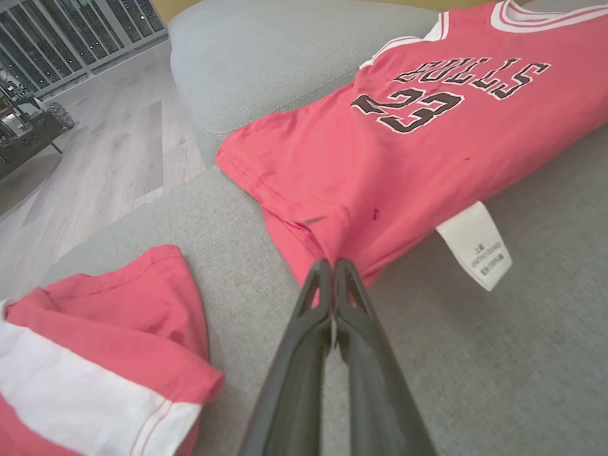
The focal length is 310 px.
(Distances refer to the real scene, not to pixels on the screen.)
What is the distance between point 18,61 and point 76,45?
0.533m

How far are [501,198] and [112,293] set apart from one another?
0.925ft

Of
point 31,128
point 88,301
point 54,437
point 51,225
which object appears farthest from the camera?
point 31,128

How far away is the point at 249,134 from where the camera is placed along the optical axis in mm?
354

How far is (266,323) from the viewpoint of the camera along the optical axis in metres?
0.196

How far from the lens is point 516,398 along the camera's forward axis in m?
0.129

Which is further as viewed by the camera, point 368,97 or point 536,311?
point 368,97

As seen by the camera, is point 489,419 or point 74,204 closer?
point 489,419

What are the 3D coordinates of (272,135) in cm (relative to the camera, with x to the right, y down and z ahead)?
(-3.5, -10.1, 33.8)

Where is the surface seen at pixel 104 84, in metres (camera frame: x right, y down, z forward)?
(-1.944, -1.400, 3.080)

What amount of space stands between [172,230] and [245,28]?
0.876m

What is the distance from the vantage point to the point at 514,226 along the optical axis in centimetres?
17.5

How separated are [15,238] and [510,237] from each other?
6.032ft

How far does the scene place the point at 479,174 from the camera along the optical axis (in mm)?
168

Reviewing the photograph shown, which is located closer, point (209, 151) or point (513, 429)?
point (513, 429)

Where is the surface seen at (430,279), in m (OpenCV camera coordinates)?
(0.073, 0.030, 0.174)

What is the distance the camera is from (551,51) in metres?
0.242

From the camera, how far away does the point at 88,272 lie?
321 millimetres

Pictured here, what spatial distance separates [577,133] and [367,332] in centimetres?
20.6

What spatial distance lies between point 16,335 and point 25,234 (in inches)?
61.30

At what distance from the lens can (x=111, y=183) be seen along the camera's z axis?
142.9 cm

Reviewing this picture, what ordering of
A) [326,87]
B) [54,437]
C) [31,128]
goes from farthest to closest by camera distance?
[31,128] → [326,87] → [54,437]

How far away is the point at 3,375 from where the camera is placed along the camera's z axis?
194 millimetres
